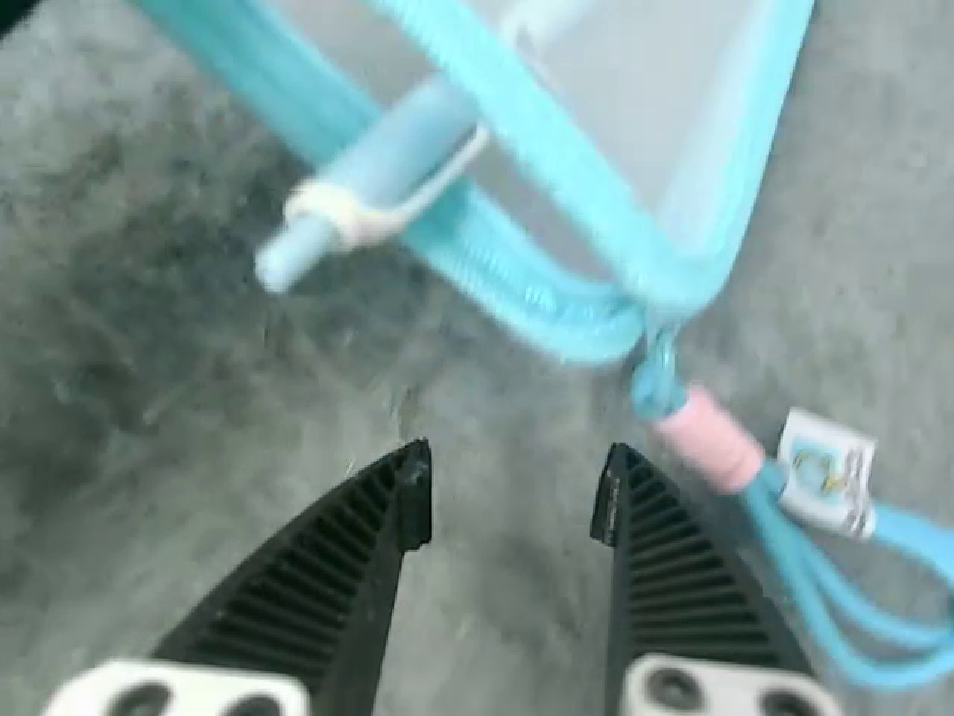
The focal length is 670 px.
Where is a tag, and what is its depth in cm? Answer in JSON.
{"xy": [823, 470], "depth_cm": 19.6}
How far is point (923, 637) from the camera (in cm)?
19.1
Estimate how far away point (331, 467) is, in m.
0.17
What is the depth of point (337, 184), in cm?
10.5
